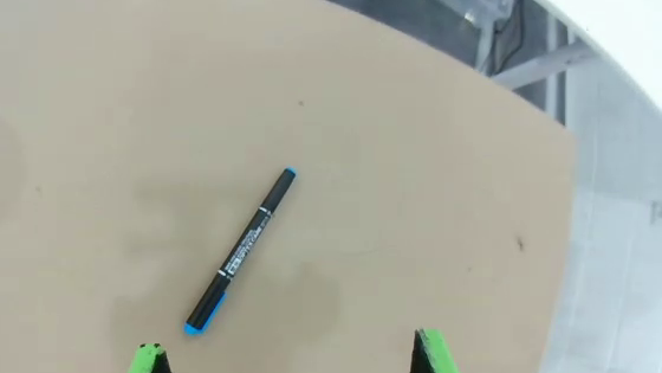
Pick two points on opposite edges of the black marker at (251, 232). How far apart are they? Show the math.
Real span ≈ 13.1 cm
Edges: (191, 334), (290, 168)
Span in pixels = sqrt((290 - 191)^2 + (334 - 168)^2) = 193 px
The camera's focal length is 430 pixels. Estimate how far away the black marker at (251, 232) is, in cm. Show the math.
Depth = focal length * real span / span in pixels = 430 * 13.1 / 193 = 29.2 cm
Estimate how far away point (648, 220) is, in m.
1.057
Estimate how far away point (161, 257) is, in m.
0.284
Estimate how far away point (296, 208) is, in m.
0.293
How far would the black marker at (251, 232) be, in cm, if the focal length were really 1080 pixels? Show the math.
Depth = focal length * real span / span in pixels = 1080 * 13.1 / 193 = 73.3 cm
